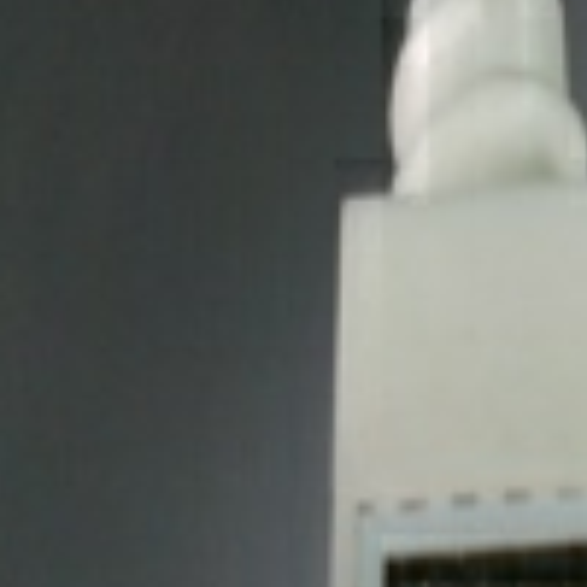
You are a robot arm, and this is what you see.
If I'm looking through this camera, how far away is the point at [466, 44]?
9.3 centimetres from the camera.

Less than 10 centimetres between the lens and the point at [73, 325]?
No

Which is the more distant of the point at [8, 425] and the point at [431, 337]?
I'd go with the point at [8, 425].

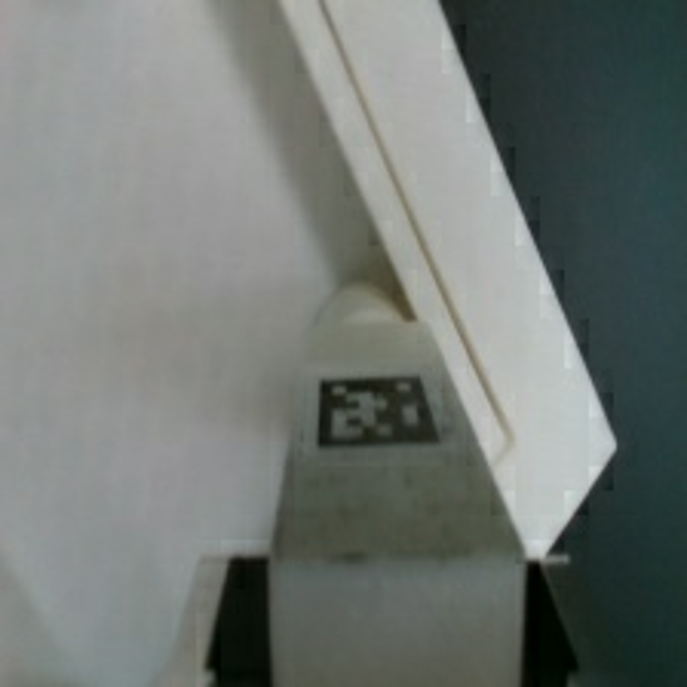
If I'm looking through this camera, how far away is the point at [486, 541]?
6.0 centimetres from the camera.

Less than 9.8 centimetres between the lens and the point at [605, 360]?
No

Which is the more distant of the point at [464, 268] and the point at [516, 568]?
I'd go with the point at [464, 268].

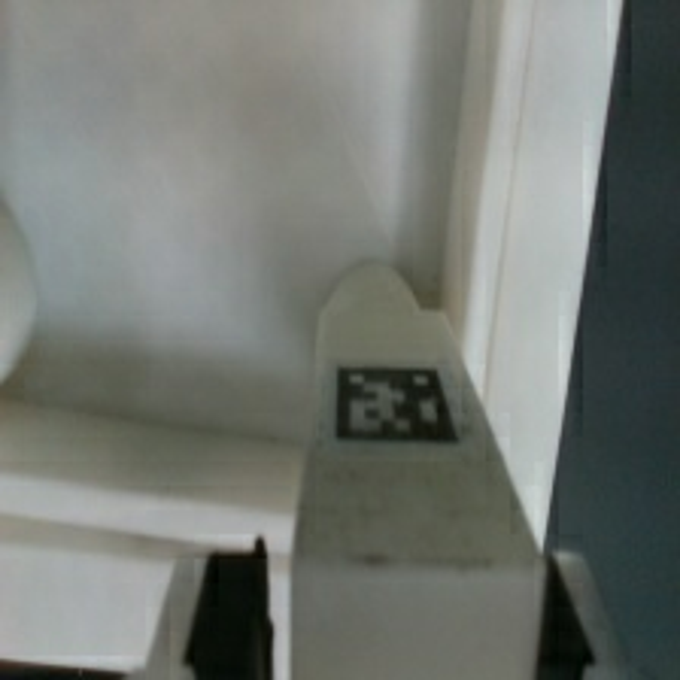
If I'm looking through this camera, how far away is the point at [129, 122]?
13.1 centimetres from the camera.

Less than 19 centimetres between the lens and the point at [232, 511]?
Yes

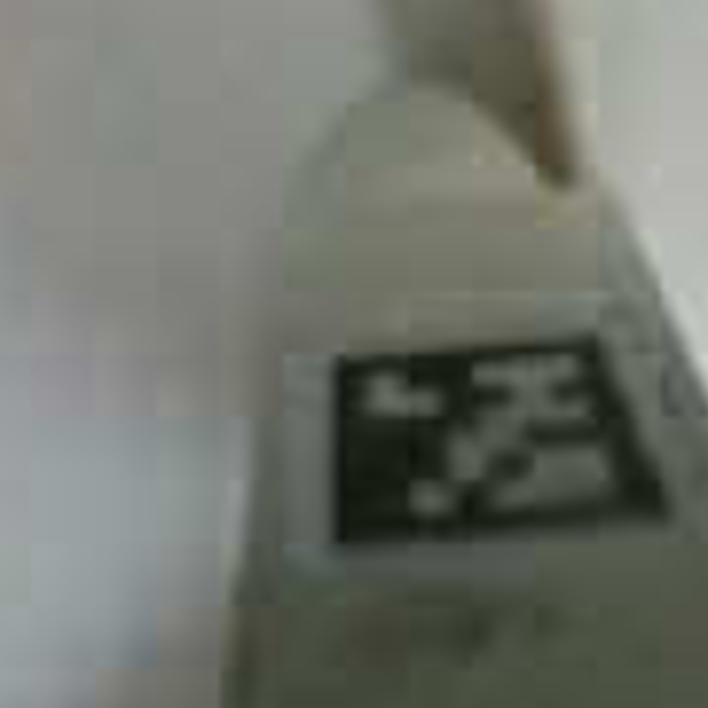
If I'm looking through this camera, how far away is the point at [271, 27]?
13.8 centimetres from the camera.

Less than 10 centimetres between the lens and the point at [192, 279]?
No

